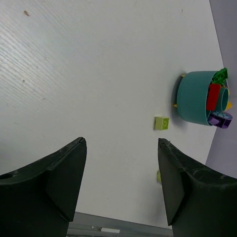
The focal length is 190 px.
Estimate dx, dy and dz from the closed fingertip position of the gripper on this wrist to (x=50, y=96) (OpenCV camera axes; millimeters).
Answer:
(-96, -49, 124)

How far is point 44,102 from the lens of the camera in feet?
0.880

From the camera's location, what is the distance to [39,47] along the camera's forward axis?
0.252m

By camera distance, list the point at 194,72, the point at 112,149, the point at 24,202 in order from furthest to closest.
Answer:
the point at 194,72 → the point at 112,149 → the point at 24,202

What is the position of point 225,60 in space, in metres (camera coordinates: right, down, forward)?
(0.455, -0.246, 0.795)

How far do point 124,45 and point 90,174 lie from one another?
9.70 inches

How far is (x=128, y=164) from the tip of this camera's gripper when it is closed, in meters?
0.291

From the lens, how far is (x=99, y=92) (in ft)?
1.104

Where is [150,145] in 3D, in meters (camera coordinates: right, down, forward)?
(0.081, 0.069, 0.482)

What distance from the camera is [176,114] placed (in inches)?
21.96

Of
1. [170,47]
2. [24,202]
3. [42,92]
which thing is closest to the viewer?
[24,202]

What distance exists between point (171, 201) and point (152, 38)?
0.392 meters

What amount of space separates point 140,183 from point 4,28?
40.6cm

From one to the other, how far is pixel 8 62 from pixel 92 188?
247 mm

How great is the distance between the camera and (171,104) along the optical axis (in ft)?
1.741

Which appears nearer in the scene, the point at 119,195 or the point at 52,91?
the point at 52,91

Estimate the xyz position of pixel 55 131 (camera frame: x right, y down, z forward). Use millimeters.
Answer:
(-92, 18, 287)

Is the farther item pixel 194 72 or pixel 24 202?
pixel 194 72

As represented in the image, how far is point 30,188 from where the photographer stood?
0.067m

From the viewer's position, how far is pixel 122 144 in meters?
0.402

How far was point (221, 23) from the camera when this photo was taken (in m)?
0.664

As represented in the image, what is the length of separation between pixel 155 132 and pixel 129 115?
12.1 cm

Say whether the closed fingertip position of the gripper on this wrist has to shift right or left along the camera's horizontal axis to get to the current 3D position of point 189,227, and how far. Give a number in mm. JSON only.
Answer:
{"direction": "right", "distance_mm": 26}

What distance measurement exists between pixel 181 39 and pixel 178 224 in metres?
0.522

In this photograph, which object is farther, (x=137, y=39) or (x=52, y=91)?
(x=137, y=39)

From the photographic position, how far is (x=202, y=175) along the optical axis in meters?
0.075

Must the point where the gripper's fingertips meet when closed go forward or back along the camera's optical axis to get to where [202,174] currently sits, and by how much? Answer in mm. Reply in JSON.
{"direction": "back", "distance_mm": 73}
